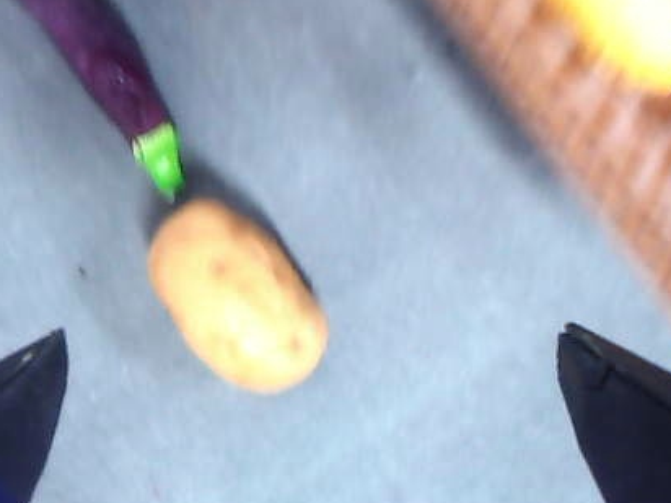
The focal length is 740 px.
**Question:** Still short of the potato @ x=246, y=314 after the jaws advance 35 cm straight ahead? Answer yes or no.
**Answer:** no

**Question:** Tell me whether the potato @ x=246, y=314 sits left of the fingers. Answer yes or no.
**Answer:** yes

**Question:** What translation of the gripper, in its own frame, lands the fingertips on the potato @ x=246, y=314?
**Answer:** left by 2.9 cm; down by 8.3 cm; forward by 16.2 cm

